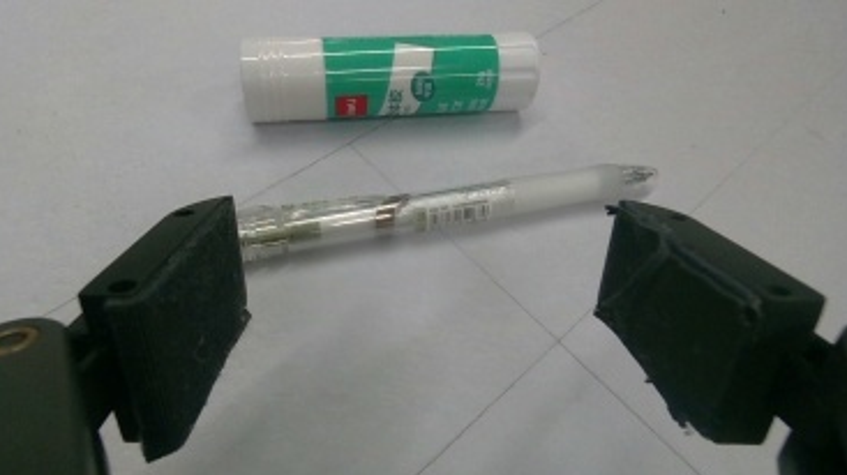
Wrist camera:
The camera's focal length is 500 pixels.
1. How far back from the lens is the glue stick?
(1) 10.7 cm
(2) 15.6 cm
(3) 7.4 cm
2
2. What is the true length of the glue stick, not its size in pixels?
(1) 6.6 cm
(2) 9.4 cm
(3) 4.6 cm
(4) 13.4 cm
2
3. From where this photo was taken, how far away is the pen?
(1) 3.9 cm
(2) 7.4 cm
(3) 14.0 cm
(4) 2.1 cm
3
